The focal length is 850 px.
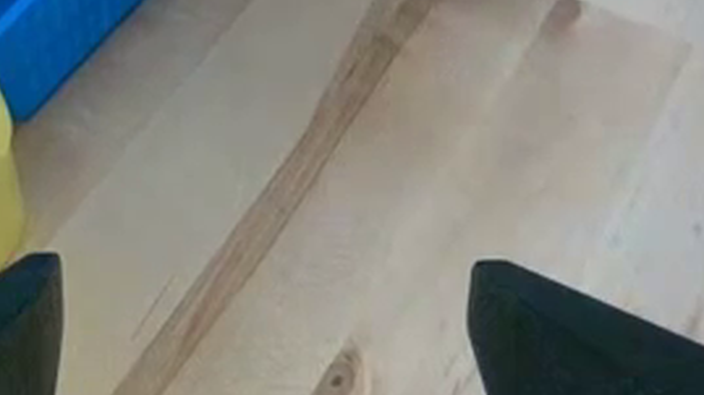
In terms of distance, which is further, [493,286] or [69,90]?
[69,90]

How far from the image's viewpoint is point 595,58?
0.935 feet

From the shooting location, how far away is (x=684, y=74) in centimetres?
28.4

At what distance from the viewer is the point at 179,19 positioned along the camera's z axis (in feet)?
0.935

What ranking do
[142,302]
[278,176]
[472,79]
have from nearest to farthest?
[142,302]
[278,176]
[472,79]

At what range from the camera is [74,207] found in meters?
0.247

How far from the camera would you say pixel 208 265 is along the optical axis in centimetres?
24.1

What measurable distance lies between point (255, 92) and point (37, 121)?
0.071 meters

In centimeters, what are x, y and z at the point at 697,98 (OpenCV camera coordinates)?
(10.3, -3.1, 27.9)

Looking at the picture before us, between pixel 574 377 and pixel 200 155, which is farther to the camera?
pixel 200 155

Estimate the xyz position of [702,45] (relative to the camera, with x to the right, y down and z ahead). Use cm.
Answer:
(10.8, -4.9, 29.0)

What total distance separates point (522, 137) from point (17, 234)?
153 mm

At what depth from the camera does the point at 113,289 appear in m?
0.236

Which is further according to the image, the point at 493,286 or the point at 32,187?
the point at 32,187

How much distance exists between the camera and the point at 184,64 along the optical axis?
0.276 metres

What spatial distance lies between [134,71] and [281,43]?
50 mm

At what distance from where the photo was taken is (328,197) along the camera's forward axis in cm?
25.5

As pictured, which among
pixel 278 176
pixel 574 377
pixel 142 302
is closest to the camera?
pixel 574 377

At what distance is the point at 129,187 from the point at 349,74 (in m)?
0.080

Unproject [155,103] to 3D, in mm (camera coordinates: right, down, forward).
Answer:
(-64, -31, 268)

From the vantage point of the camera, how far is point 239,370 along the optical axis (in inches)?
8.96

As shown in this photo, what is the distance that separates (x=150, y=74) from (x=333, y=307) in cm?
9.9

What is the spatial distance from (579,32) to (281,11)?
0.097 meters
